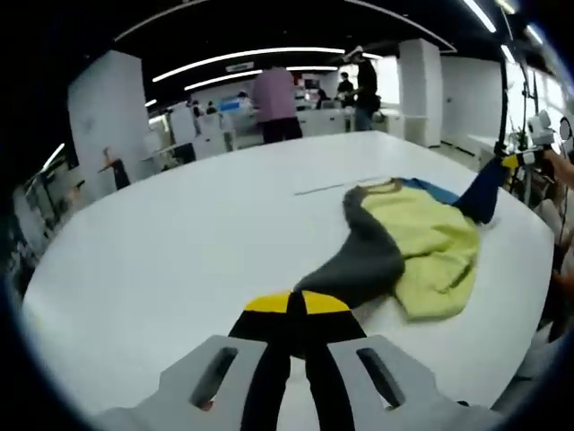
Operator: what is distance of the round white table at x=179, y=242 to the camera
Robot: 36.8 centimetres.
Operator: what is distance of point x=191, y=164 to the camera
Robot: 88.7 centimetres.
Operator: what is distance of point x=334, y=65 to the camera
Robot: 465.6 centimetres.
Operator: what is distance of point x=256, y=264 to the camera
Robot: 30.1 centimetres.
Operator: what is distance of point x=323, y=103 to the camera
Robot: 366.7 centimetres.
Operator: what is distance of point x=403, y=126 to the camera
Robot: 260.4 centimetres.
